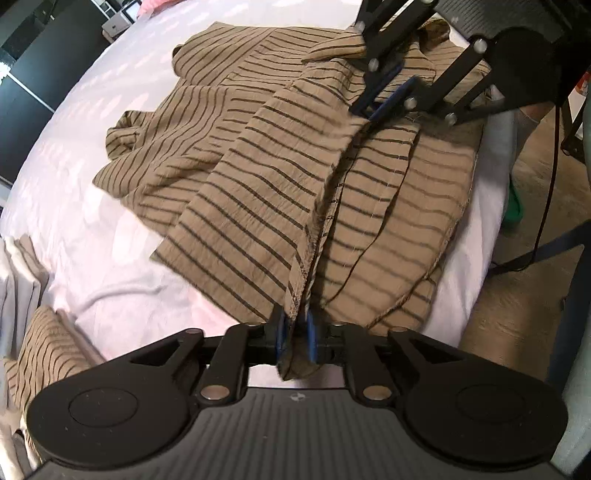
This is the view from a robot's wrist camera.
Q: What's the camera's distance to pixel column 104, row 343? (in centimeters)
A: Around 23.4 cm.
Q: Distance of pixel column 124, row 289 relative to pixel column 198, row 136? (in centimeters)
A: About 16.8 cm apart.
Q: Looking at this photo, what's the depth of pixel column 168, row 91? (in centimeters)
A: Estimated at 35.2 cm.
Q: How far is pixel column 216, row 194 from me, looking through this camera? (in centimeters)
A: Pixel column 216, row 194 sits about 19.3 cm away.
